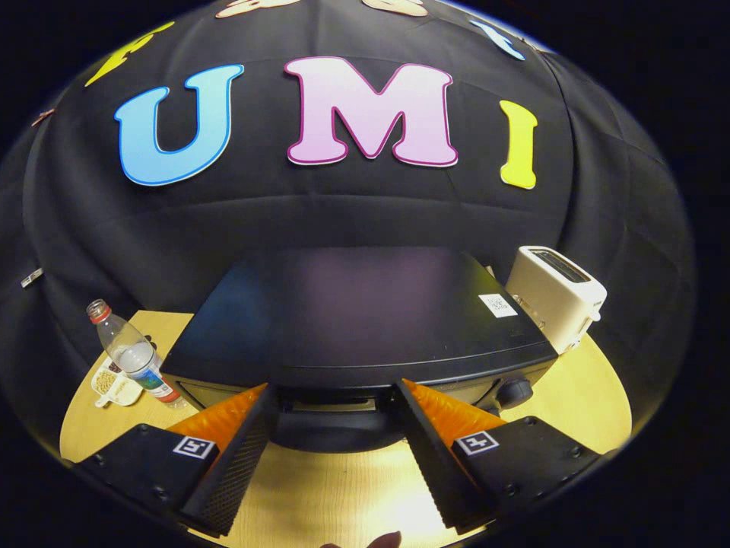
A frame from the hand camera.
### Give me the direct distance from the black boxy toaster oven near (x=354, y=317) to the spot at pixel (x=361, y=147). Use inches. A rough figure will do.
15 in or so.

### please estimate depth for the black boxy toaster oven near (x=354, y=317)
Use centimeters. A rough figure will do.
I'd say 20 cm.

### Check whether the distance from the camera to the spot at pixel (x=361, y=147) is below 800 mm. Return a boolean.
true

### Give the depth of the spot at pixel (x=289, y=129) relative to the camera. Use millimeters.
The camera is 361 mm from the spot at pixel (x=289, y=129).

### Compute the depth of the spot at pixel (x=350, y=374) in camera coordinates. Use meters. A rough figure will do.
Close to 0.14 m.

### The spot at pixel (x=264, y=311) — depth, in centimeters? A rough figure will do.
About 20 cm from the camera.

